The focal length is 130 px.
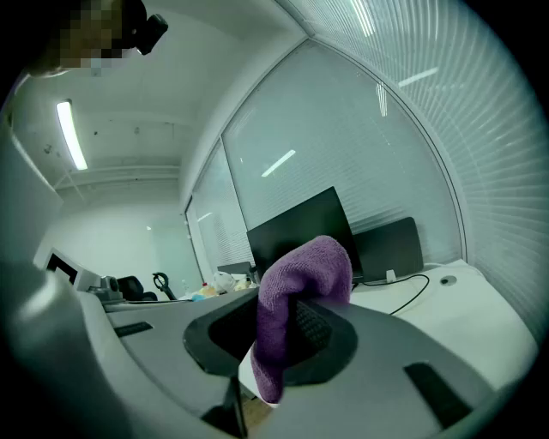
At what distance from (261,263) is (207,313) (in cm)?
74.2

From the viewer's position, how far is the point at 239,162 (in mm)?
1078

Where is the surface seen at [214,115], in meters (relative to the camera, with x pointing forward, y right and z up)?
(1.311, -0.764, 1.370)

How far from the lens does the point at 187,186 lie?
2213 mm

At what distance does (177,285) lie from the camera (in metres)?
2.135

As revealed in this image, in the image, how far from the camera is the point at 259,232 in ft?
2.459

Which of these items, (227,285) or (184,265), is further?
(184,265)

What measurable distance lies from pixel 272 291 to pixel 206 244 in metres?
2.060

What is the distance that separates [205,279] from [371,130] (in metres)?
2.961

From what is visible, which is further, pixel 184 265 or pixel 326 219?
pixel 184 265

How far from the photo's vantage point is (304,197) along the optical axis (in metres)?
0.714

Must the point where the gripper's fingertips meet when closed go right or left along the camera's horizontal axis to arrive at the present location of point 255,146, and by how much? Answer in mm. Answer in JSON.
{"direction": "left", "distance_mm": 142}

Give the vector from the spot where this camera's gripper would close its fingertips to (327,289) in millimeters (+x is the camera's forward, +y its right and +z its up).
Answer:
(-24, 45, 4)

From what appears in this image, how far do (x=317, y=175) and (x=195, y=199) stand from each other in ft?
6.828

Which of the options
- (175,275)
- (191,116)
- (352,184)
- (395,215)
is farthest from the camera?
(175,275)

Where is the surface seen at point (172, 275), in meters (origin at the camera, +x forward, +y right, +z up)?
(2.153, -2.076, -1.111)

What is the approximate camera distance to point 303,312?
7.2cm

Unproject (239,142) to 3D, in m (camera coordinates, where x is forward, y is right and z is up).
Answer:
(1.057, -0.314, 0.718)

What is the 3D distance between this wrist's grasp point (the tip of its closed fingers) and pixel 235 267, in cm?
126.3

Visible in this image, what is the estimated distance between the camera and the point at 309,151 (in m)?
0.659

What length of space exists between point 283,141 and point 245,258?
39.12 inches

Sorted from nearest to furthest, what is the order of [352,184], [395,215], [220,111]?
[395,215] → [352,184] → [220,111]

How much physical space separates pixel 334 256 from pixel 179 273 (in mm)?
3128

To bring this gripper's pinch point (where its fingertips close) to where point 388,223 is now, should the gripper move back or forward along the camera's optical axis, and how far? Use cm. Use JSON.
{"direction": "forward", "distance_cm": 33.0}

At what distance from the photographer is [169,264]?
7.179 ft

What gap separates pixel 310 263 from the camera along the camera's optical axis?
8.6 cm

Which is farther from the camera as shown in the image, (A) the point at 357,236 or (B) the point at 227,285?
(B) the point at 227,285
